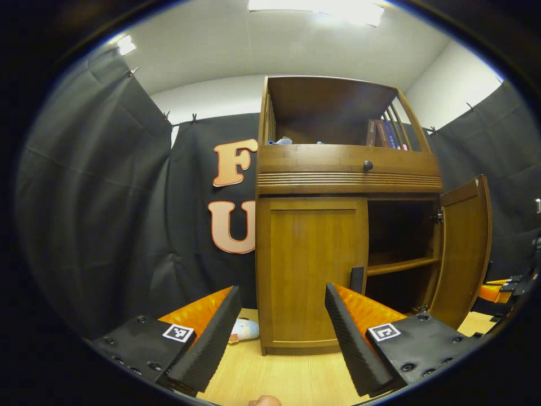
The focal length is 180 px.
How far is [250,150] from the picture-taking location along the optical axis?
1.035 metres

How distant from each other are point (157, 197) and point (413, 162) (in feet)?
3.904

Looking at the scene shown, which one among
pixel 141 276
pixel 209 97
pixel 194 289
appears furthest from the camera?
pixel 209 97

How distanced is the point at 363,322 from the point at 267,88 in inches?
31.53

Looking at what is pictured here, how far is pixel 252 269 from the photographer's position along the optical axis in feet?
3.078

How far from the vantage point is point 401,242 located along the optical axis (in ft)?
2.000

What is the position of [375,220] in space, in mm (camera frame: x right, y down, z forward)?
(457, 87, 691)

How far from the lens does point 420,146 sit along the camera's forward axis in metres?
0.437

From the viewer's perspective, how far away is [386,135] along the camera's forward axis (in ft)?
2.058

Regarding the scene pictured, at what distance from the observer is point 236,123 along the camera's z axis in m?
1.127

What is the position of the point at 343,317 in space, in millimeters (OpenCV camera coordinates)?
(45, 82, 86)

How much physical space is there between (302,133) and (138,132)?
0.911 meters

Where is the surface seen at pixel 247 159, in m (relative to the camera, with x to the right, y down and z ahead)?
(-0.139, -0.287, 1.025)

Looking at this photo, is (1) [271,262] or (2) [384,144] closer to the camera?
(1) [271,262]

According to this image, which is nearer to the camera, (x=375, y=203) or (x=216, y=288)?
(x=375, y=203)

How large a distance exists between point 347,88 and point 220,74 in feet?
8.249

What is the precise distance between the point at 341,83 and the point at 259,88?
1.727 m

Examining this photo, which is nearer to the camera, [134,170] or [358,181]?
[358,181]

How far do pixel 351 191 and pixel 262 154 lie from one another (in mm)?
256

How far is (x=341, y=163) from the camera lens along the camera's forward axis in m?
0.430

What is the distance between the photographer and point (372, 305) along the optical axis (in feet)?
0.296

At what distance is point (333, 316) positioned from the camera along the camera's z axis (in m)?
0.106

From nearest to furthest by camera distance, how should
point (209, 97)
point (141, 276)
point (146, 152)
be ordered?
point (141, 276), point (146, 152), point (209, 97)
